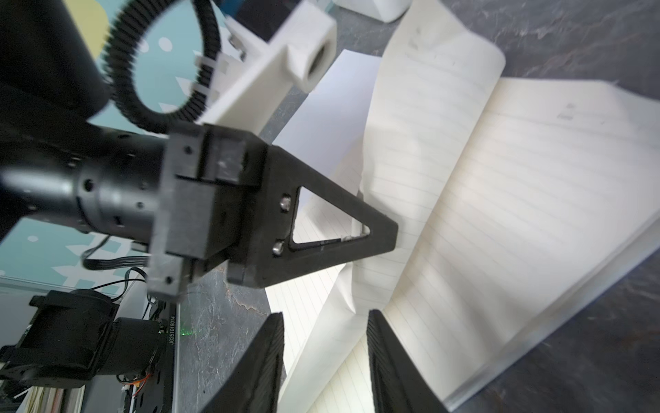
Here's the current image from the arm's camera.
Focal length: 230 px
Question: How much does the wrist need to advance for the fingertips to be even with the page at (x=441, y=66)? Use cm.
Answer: 9.7 centimeters

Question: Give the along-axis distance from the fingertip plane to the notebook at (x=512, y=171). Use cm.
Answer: 7.2 centimeters

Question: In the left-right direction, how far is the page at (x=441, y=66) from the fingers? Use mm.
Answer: right 70 millimeters

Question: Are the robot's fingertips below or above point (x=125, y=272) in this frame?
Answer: below

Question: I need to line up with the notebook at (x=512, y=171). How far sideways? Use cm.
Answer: right 11.3 centimeters

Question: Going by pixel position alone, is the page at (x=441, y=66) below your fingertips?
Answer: no

